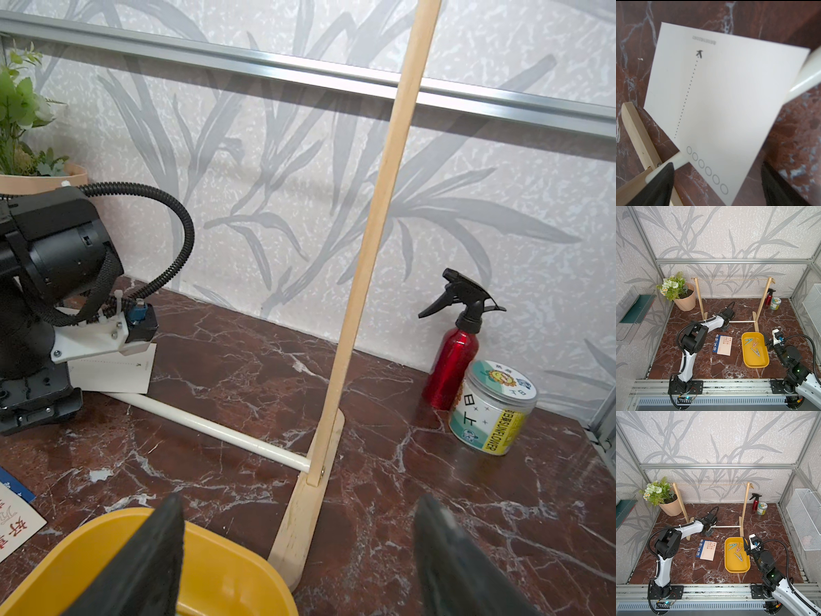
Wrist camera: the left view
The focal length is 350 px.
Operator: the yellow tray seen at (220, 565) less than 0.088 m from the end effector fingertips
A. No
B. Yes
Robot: A
